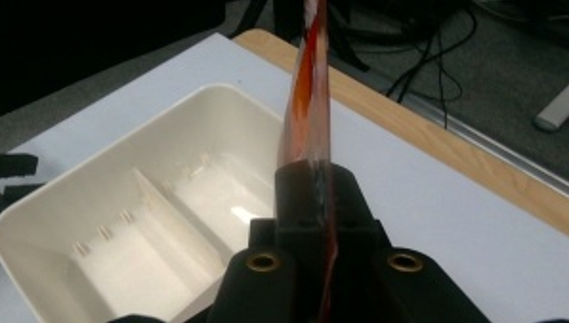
What is the distance between point 537,134 and point 199,251, measured point to point, in centimeters?
129 cm
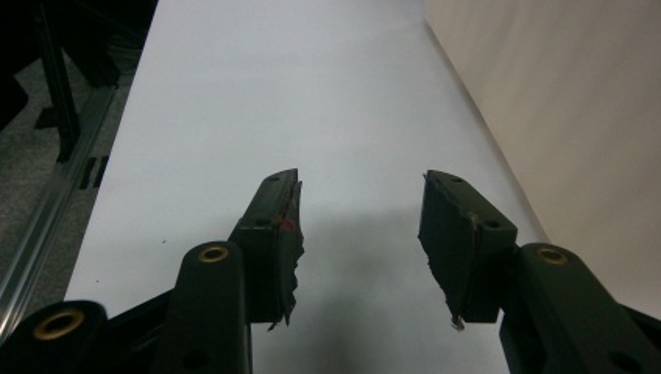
What is the distance between point 141,81 and point 415,21, measured point to point, in centimeters?
19 cm
